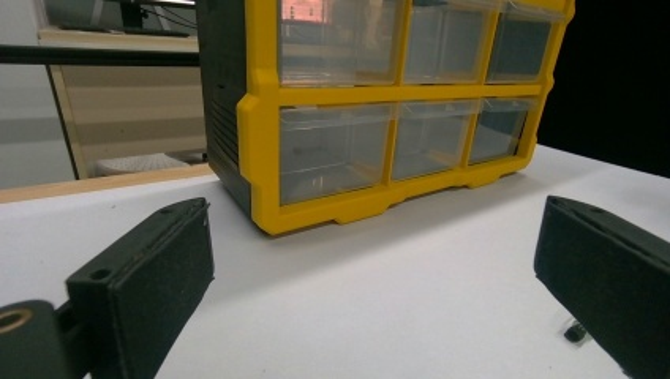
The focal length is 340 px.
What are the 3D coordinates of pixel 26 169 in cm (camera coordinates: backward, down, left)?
(-107.8, -6.3, 98.1)

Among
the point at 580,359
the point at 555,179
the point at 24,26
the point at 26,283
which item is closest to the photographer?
the point at 580,359

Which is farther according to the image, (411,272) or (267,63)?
(411,272)

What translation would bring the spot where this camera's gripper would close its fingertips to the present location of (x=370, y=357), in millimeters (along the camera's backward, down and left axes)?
(-70, 83, -9)

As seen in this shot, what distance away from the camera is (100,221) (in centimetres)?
29.0

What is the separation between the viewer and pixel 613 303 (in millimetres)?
70

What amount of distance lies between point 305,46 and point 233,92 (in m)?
0.066

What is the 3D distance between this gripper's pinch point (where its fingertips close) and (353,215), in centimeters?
20.1

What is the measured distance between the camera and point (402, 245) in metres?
0.287

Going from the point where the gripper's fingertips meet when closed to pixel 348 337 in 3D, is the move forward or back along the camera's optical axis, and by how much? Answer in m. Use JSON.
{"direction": "forward", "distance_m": 0.082}

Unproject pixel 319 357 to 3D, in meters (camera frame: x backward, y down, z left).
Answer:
(-0.182, 0.089, 0.008)

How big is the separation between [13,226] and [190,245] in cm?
29.7

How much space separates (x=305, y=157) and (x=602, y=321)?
233 mm

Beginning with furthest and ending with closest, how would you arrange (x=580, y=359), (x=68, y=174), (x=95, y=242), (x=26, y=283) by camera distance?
(x=68, y=174), (x=95, y=242), (x=26, y=283), (x=580, y=359)

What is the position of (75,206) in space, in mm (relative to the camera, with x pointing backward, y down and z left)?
(-314, 15, 240)

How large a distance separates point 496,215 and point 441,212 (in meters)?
0.057

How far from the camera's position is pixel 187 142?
1.379 metres

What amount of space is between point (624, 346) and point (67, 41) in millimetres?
1387

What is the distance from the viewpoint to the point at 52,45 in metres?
1.007

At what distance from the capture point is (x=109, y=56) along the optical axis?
86.5 cm

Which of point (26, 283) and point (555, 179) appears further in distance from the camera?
point (555, 179)

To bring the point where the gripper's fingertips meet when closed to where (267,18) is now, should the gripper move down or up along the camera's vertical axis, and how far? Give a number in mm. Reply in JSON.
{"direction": "up", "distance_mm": 115}

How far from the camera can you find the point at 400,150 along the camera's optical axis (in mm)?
341

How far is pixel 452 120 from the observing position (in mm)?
368

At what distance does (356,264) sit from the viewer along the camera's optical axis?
25.9 cm

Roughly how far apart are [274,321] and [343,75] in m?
0.186

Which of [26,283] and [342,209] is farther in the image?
[342,209]
